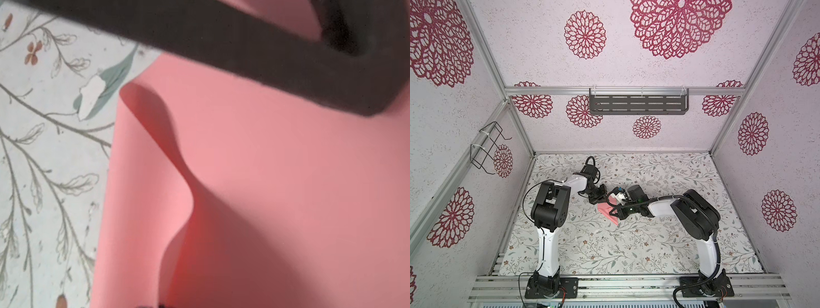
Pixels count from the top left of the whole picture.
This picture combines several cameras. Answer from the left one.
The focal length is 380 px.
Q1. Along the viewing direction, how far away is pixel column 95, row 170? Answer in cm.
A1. Approximately 12.7 cm.

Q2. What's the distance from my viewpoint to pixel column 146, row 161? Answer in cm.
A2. Approximately 11.3 cm.

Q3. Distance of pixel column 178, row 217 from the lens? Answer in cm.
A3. Approximately 10.7 cm.

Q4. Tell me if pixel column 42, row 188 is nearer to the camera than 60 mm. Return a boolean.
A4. False

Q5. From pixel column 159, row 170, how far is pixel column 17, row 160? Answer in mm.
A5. Approximately 73 mm.

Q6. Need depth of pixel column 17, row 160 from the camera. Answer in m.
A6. Approximately 0.147 m.

